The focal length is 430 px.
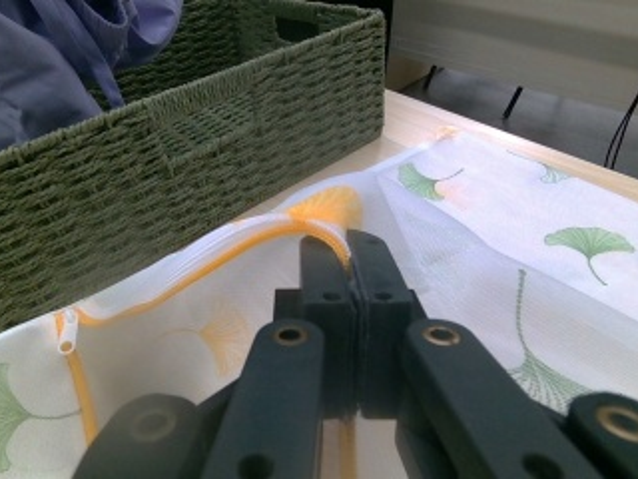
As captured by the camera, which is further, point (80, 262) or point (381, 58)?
point (381, 58)

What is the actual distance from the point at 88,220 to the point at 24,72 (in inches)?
4.64

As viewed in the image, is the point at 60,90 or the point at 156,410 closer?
the point at 156,410

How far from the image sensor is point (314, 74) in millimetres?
356

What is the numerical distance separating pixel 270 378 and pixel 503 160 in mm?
394

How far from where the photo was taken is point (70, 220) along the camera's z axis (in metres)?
0.275

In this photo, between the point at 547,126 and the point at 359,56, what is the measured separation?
5.156 feet

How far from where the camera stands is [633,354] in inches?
9.98

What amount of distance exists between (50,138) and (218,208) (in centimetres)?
13.4

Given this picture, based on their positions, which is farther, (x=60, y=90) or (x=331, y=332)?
(x=60, y=90)

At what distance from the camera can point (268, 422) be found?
0.053 metres

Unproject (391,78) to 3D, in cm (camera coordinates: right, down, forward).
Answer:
(31.3, -69.5, 188.7)

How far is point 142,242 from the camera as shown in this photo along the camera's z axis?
1.042 ft

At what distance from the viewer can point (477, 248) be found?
0.323m

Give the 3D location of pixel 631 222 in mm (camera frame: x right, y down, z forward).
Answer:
(232, -13, 331)

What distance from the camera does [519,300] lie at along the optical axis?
0.287 m

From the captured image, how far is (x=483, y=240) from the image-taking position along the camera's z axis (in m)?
0.329
